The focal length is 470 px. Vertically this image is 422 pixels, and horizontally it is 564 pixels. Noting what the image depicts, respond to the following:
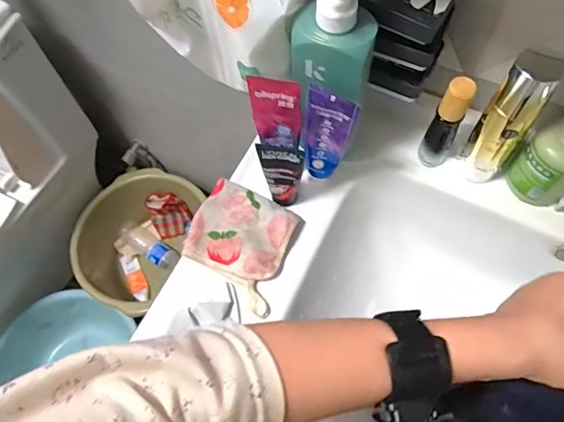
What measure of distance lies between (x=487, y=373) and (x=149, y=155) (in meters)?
1.207

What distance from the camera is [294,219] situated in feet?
1.818

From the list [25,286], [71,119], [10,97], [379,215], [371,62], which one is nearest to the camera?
[371,62]

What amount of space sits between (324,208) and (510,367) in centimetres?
32.9

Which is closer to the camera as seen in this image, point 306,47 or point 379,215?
point 306,47

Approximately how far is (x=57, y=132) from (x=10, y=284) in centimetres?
41.9

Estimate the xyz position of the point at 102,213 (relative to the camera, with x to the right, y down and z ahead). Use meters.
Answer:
(-0.495, 0.005, 1.308)

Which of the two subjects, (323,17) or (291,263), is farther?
(291,263)

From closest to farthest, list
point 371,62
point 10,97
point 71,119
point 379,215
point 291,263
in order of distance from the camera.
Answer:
point 371,62
point 291,263
point 379,215
point 10,97
point 71,119

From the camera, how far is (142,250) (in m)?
1.442

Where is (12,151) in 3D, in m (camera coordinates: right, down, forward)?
(-0.595, -0.131, 1.045)

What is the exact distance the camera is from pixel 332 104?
1.491 ft

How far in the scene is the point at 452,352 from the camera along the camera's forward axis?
282 millimetres

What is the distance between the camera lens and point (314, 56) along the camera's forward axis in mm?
446

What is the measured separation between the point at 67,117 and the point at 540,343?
108.0 centimetres

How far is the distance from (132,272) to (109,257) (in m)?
0.083

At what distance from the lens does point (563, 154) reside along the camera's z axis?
496 mm

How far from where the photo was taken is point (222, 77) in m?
0.551

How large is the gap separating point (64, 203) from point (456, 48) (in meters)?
1.059

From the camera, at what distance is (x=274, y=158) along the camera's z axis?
510mm

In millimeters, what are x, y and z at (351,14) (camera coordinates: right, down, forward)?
(61, -173, 412)

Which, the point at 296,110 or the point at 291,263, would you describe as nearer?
the point at 296,110

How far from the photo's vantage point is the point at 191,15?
0.465 m
